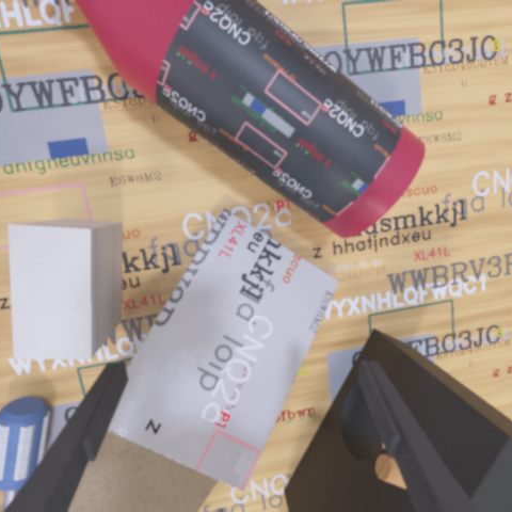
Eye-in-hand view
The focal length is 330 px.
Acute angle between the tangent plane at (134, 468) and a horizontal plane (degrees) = 0
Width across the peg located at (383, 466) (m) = 0.01
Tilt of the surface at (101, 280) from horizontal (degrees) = 90
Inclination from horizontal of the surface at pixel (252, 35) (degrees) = 16
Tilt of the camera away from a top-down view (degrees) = 11
